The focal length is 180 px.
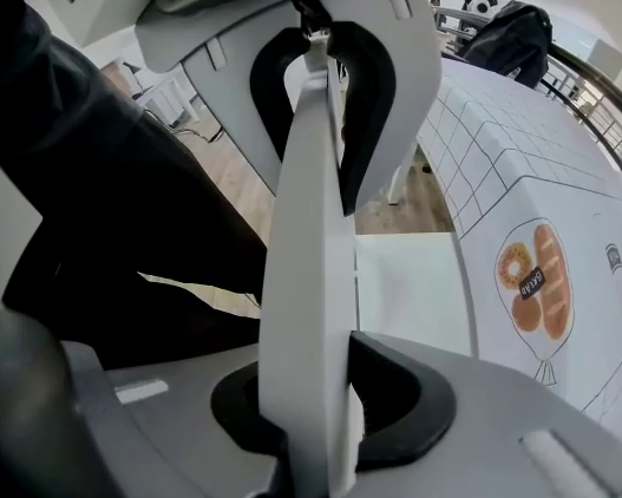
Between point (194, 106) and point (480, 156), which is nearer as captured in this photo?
point (480, 156)

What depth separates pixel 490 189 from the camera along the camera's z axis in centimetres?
18.0

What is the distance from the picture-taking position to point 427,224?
86.5 cm

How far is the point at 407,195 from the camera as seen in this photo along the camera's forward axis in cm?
95.0

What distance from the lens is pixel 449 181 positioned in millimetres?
296

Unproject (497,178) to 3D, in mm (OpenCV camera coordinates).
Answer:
(261, -100, 162)

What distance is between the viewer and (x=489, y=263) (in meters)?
0.196

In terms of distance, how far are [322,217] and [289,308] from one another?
0.106 ft

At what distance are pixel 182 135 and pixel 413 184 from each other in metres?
2.716

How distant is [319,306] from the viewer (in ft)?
0.166

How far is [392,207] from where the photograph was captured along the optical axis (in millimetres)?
946

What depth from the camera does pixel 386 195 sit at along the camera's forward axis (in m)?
0.980

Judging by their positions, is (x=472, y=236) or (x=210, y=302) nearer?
(x=472, y=236)

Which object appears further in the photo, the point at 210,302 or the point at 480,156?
the point at 210,302

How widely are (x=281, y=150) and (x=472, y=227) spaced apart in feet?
1.103

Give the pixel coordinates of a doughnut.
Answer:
[522, 255]

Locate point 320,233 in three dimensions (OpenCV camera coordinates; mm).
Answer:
(3, -5, 60)

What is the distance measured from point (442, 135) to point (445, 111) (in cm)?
5.2
